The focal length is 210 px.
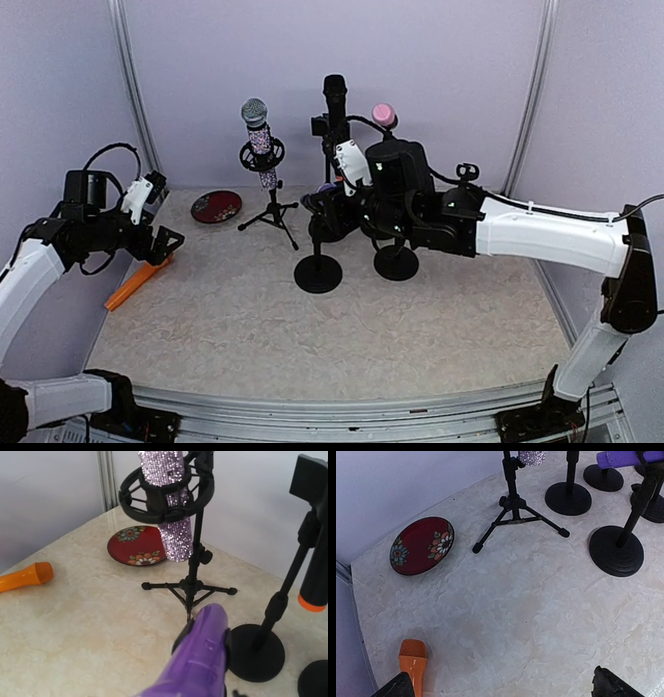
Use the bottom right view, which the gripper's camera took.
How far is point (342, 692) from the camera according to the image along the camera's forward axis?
0.256m

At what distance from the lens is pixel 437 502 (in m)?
0.530

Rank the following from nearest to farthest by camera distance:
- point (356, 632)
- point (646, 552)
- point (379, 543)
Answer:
point (646, 552)
point (356, 632)
point (379, 543)

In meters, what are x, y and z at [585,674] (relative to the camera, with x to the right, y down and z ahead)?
(0.129, 0.150, 0.280)

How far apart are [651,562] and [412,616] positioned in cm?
48.1

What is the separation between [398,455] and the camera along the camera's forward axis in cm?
37.7

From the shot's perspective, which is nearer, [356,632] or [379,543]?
[356,632]

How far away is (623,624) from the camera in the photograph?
0.305m

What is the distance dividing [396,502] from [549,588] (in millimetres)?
406

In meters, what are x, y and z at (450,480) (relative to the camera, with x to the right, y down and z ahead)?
(-0.127, -0.238, 0.498)

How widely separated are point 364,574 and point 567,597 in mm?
466

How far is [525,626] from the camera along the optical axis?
13.17 inches

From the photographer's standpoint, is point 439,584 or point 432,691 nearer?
point 432,691

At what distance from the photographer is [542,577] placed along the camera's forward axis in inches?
14.72

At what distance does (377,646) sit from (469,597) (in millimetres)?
214

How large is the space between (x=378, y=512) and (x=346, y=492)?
0.102m

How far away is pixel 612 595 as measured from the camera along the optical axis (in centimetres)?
33.4

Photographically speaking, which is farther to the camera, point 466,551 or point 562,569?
point 466,551

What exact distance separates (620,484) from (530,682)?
1.658 feet

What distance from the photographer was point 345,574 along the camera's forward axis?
472mm

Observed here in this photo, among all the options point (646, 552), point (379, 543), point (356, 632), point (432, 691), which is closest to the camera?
point (432, 691)

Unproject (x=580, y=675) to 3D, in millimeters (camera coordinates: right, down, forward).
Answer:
(121, 153, 280)

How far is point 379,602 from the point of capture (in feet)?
1.327
